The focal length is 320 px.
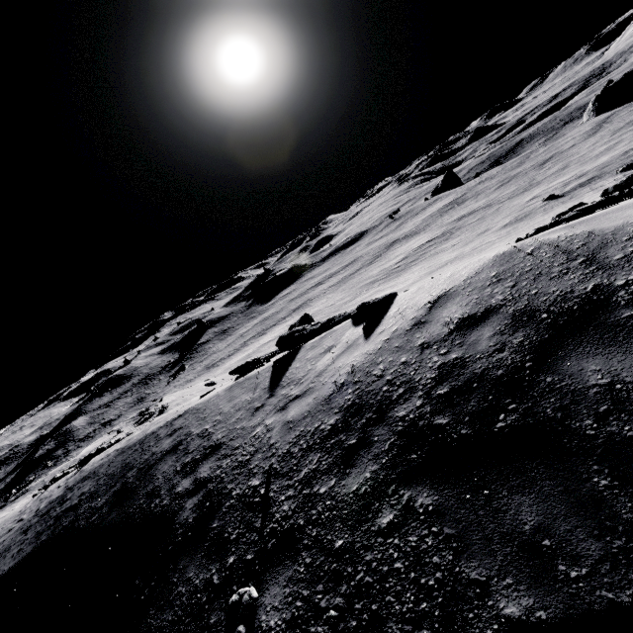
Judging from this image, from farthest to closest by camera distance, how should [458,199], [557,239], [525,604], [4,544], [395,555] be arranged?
[458,199]
[4,544]
[557,239]
[395,555]
[525,604]

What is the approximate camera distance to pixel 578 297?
3492 millimetres

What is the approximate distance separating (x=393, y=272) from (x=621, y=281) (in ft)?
151

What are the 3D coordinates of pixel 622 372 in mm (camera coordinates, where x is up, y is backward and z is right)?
(-466, -2637, 2550)

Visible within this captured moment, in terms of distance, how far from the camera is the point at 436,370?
4.08 m

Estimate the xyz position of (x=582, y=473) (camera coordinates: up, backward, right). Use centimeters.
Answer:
(-115, -231, 194)

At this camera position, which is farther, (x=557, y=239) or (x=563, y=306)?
(x=557, y=239)

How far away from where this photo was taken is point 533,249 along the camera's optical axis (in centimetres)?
463

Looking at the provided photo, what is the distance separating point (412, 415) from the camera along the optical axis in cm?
378

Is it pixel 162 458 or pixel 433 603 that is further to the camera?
pixel 162 458

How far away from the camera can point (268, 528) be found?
158 inches

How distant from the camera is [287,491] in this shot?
430 centimetres

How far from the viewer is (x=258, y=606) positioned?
10.6 feet

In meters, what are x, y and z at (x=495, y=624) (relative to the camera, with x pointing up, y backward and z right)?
(-1.97, -2.03, 1.14)

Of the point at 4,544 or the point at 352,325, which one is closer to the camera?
the point at 352,325

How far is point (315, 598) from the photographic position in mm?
2908

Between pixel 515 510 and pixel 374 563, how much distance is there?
1288mm

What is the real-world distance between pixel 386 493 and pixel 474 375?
162 cm

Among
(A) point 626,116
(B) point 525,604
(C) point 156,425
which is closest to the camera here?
(B) point 525,604

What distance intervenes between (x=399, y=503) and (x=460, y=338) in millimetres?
2222

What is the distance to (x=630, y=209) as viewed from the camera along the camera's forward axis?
13.8 ft

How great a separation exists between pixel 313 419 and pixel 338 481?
1.49m

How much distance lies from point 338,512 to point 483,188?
84845mm
